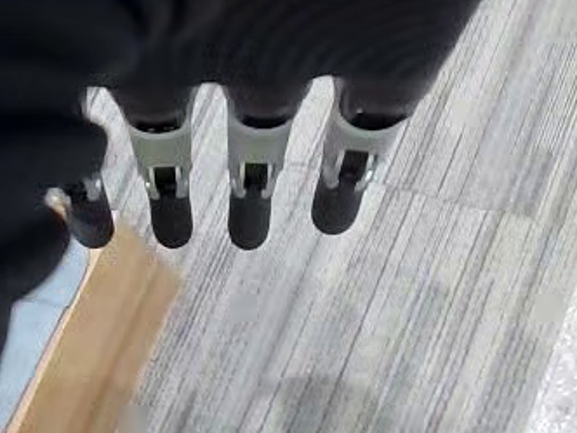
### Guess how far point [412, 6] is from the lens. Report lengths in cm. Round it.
Approximately 9 centimetres.

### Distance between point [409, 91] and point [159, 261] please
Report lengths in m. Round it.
approx 0.58 metres

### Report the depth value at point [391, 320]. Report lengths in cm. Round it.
Roughly 65 centimetres.

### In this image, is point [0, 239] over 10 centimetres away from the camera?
No

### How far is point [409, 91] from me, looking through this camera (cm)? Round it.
It's 12 centimetres away.

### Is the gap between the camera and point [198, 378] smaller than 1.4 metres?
Yes

